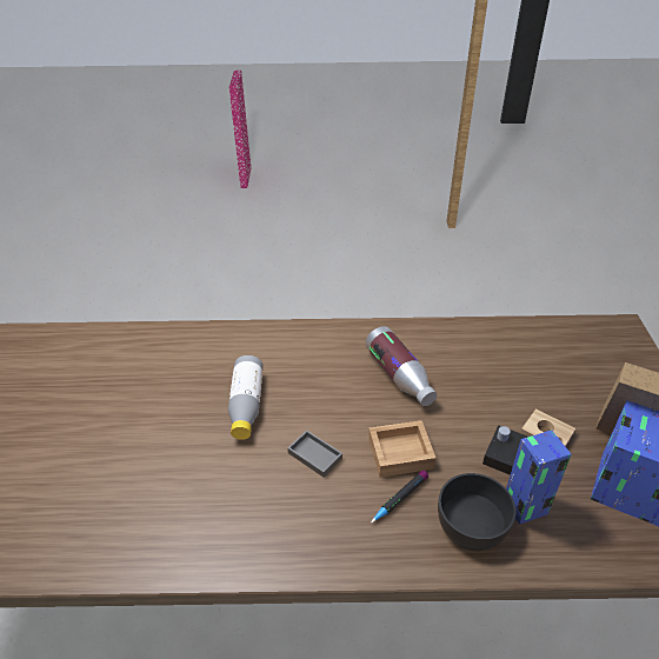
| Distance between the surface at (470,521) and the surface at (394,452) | 14.8 centimeters |
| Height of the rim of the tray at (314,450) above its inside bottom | 1.1 centimeters |
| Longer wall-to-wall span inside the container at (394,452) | 6.5 centimeters |
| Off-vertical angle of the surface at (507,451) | 90° |
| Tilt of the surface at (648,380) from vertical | 69° |
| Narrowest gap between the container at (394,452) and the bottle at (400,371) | 3.7 centimeters |
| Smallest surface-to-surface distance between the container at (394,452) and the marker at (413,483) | 0.6 centimeters |
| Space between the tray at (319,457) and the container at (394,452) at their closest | 4.6 centimeters |
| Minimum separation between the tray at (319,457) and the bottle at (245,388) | 6.0 centimeters |
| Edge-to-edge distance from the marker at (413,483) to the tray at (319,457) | 9.6 centimeters |
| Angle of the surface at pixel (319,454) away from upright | 90° |
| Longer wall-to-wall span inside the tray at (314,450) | 6.5 centimeters |
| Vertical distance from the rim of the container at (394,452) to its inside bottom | 1.8 centimeters |
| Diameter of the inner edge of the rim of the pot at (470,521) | 9.4 centimeters |
